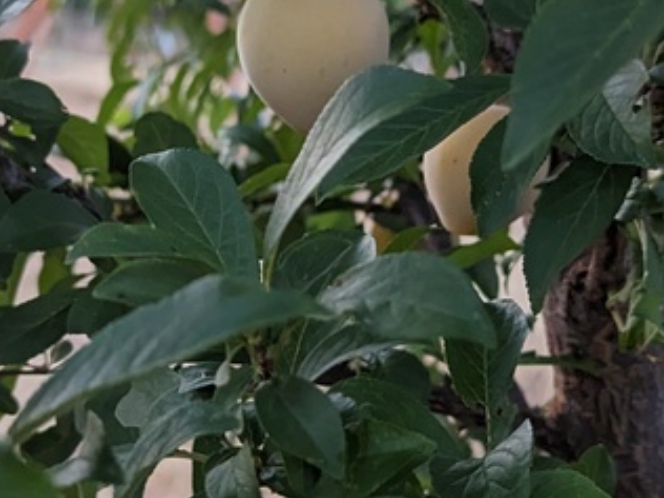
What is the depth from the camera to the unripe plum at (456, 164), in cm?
50.5
